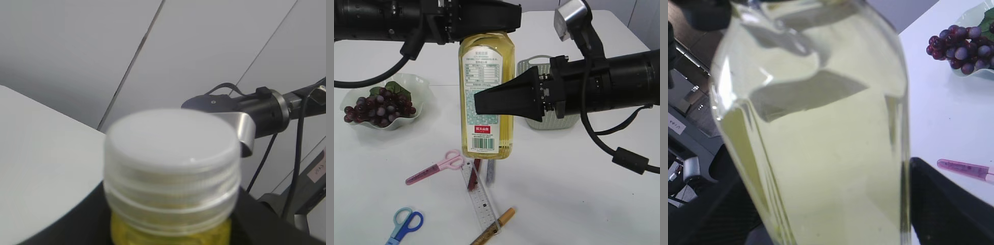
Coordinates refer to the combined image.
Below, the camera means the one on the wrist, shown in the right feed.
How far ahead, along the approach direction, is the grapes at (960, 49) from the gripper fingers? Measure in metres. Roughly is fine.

0.28 metres

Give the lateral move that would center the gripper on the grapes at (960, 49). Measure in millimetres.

Right 201 millimetres

